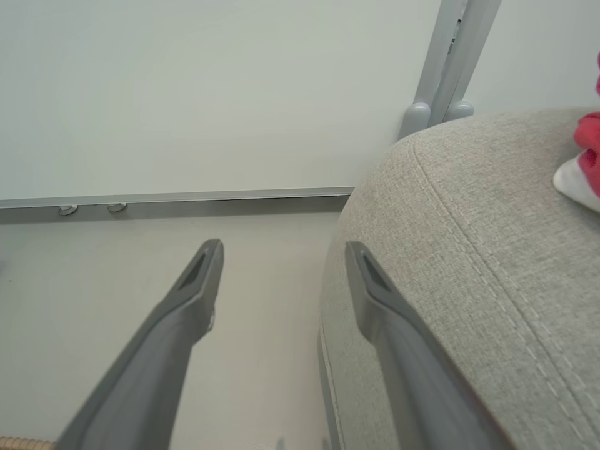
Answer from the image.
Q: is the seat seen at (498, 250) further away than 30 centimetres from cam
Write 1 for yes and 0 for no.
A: 0
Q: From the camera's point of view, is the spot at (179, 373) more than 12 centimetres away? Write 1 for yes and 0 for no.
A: 0
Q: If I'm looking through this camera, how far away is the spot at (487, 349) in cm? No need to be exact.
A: 13 centimetres
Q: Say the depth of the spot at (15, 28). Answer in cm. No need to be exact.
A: 34 centimetres
